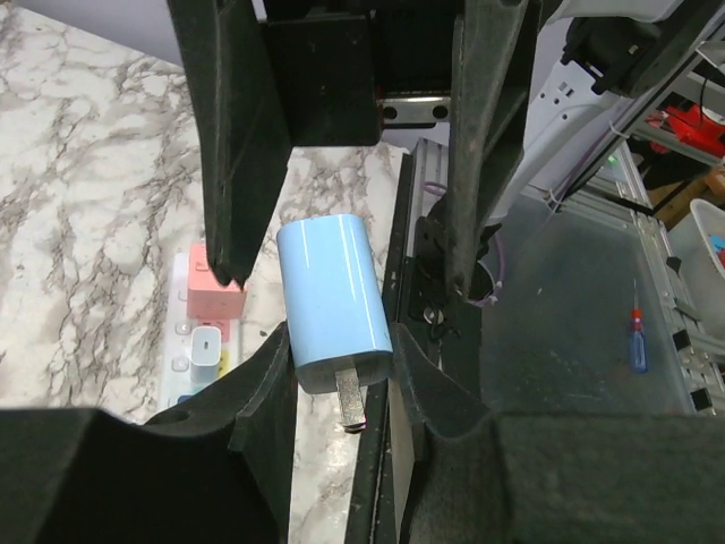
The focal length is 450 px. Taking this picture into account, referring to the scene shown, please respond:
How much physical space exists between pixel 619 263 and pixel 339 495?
69.5 cm

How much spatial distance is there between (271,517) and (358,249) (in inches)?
2.68

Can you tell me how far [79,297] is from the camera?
493 mm

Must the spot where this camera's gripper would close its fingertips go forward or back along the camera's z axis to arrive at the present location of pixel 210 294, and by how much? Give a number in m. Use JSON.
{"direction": "forward", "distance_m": 0.305}

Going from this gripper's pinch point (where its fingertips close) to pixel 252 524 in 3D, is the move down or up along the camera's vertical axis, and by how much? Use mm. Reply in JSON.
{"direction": "down", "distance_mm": 24}

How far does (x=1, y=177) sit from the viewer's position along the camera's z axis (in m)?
0.545

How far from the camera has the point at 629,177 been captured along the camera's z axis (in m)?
1.069

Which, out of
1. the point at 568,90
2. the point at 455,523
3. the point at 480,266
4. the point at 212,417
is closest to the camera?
the point at 455,523

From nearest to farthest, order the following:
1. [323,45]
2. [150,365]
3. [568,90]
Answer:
[323,45], [568,90], [150,365]

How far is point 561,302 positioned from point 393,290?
0.993 ft

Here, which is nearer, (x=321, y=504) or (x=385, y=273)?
(x=321, y=504)

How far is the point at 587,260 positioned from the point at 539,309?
19.7cm

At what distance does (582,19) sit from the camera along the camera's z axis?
0.424 meters

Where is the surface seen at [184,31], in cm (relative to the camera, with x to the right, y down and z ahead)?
(-5.4, -7.2, 12.9)

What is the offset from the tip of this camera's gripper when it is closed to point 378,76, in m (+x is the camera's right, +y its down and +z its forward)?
(0.012, -0.096, 0.020)

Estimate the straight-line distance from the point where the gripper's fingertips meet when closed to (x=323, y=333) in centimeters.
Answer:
3.7

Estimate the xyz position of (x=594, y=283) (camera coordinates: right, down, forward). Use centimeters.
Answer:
(41.0, 1.2, 79.3)

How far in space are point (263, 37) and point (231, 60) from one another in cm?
3.0

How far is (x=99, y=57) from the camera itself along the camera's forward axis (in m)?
0.720

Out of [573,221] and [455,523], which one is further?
[573,221]

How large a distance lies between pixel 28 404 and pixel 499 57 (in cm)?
50.5

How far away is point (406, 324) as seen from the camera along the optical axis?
0.612 m

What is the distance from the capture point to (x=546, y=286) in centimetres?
74.8

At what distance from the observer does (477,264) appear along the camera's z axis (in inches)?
28.50

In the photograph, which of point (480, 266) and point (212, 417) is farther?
point (480, 266)

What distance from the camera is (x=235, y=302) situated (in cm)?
47.4

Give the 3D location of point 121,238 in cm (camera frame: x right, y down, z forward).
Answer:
(-30.5, -4.9, 55.0)
